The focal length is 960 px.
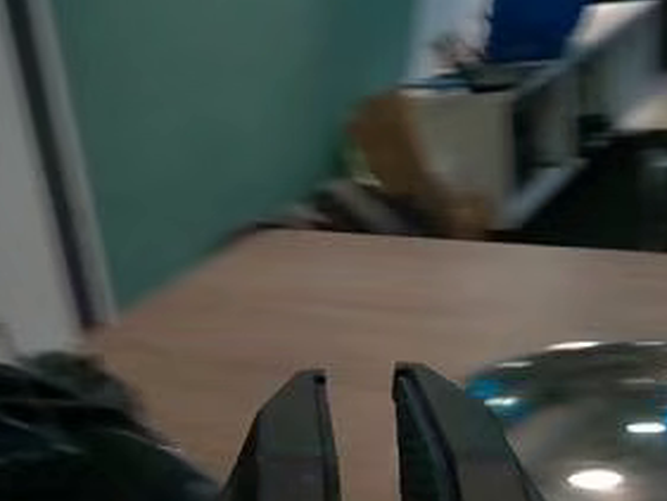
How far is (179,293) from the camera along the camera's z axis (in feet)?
2.472

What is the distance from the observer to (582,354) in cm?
37.3

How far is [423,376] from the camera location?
0.336 feet

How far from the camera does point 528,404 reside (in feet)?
1.195

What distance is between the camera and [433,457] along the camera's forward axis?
0.284 feet

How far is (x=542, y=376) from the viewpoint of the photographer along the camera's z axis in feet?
1.212

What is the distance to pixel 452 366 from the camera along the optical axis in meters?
0.553

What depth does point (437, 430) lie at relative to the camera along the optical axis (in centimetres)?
8.9
